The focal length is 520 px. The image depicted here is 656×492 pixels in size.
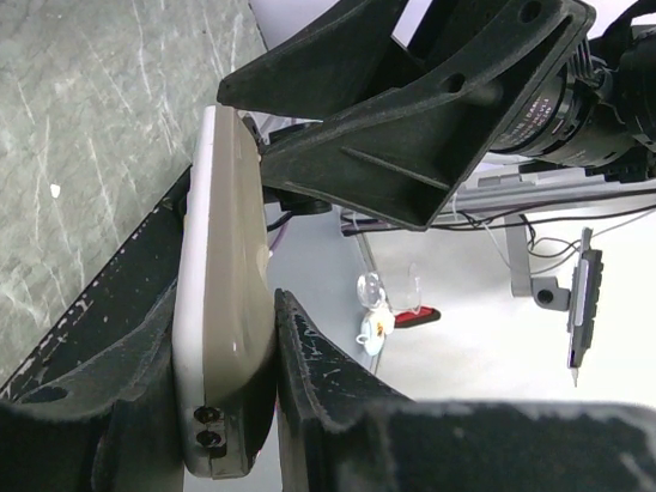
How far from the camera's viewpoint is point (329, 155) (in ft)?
0.67

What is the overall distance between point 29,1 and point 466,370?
1.12 meters

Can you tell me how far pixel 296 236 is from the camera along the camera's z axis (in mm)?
723

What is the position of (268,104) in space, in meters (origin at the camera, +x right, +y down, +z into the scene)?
(-0.030, -0.070, 0.253)

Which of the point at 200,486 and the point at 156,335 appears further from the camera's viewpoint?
the point at 200,486

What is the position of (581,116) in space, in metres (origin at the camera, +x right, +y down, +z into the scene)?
(0.116, -0.060, 0.256)

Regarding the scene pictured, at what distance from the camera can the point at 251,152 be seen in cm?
17.2

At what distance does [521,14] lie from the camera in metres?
0.19

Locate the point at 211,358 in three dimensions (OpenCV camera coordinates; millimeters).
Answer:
(-22, 21, 95)

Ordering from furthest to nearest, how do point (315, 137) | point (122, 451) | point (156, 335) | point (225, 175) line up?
1. point (315, 137)
2. point (225, 175)
3. point (156, 335)
4. point (122, 451)

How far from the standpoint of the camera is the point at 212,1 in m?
0.59

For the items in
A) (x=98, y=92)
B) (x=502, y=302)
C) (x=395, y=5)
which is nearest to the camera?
(x=395, y=5)

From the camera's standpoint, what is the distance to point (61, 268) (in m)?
0.36

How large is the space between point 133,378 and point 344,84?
0.21 m

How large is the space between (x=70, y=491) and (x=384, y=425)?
0.04 m

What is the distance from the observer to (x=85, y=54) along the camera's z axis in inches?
15.70

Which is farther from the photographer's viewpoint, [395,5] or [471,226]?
[471,226]

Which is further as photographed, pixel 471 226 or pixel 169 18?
pixel 471 226

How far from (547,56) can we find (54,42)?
35.2cm

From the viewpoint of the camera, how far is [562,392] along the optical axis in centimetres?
120.2

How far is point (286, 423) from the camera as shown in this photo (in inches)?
3.65

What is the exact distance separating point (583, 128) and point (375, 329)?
0.70 meters

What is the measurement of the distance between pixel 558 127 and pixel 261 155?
146 mm
